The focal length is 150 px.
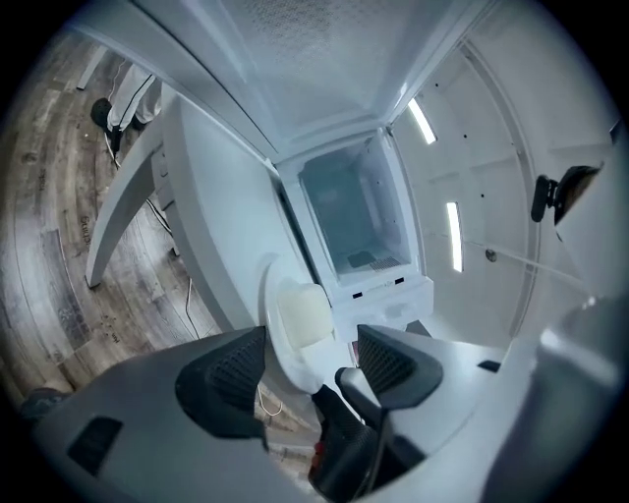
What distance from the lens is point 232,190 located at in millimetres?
123

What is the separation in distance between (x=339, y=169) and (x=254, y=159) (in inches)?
13.43

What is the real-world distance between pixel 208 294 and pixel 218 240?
1.63 inches

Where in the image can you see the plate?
[285,348]

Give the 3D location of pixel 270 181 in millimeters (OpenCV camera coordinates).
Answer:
(-81, -144, 270)

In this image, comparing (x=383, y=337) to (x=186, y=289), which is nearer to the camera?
(x=383, y=337)

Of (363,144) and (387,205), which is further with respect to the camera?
(387,205)

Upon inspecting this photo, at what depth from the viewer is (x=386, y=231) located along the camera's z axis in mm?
426

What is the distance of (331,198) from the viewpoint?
1.644ft

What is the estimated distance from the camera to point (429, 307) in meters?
0.28

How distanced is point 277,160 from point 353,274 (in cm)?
29.8

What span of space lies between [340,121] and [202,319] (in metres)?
1.02

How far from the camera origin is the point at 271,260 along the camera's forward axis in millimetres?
160

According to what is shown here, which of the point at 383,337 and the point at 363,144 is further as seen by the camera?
the point at 363,144

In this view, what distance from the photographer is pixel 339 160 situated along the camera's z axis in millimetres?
394

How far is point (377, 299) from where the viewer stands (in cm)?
30.1

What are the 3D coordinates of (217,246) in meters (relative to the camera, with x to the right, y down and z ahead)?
(-0.060, -0.005, 0.086)

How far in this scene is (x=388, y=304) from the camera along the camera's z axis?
0.29 metres
